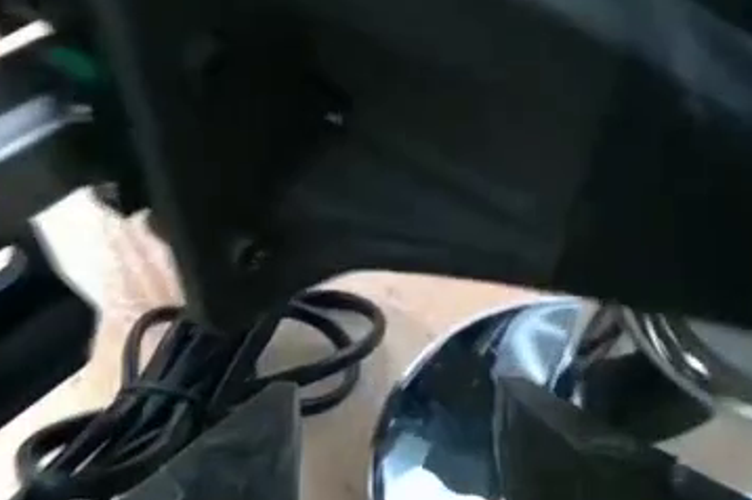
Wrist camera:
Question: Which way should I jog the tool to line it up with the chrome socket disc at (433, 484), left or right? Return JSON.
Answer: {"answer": "right"}

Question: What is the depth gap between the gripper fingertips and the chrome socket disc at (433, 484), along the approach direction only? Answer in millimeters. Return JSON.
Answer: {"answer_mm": 37}

